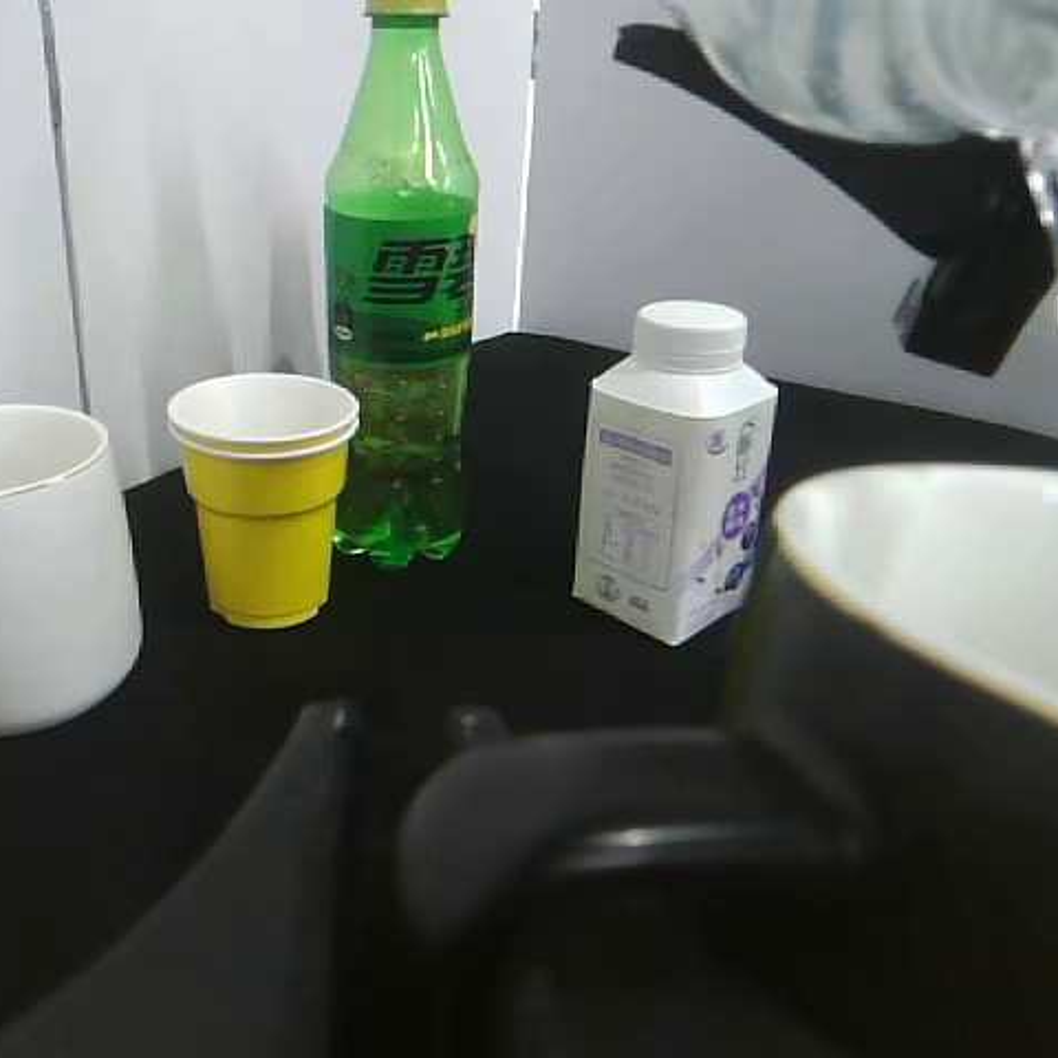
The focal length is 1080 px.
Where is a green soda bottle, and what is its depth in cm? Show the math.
Location: (402, 309)
Opposite edges: (327, 284), (472, 284)
Size in pixels = 472 - 327 = 145 px
Real size ≈ 5.9 cm
Depth = focal length × real size / size in pixels = 1080 × 5.9 / 145 = 43.9 cm
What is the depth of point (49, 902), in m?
0.291
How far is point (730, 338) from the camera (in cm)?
38.6
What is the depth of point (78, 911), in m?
0.288
